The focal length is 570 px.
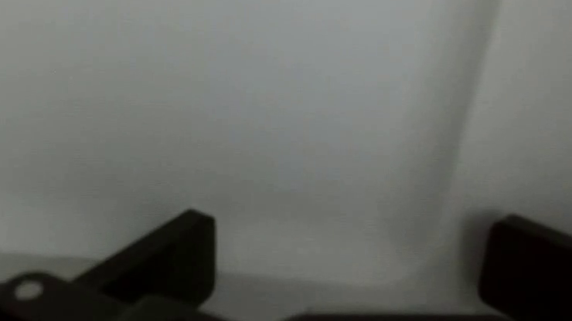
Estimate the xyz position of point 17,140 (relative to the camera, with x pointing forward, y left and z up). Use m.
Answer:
(0.142, 0.070, 0.005)

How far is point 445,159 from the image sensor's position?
150 millimetres

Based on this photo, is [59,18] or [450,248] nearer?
[59,18]

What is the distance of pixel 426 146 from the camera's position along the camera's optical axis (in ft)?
0.49

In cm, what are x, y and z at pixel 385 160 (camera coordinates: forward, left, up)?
(15.0, -2.5, 0.0)

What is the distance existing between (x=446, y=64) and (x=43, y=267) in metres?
0.10

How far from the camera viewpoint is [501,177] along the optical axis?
0.505 ft

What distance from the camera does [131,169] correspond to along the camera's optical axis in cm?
14.6

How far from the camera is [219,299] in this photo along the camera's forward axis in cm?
9.1

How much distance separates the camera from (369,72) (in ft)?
0.47

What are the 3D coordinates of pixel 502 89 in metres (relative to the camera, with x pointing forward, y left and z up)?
(0.145, -0.053, 0.018)

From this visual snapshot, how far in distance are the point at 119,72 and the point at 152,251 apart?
5.0cm

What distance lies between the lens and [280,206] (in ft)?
0.50

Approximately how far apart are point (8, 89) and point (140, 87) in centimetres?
3.4

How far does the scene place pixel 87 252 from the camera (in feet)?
0.50

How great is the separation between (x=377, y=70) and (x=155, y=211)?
0.209 ft

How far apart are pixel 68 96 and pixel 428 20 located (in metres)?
0.09

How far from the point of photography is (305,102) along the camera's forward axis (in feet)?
0.47

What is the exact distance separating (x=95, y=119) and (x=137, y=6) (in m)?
0.03
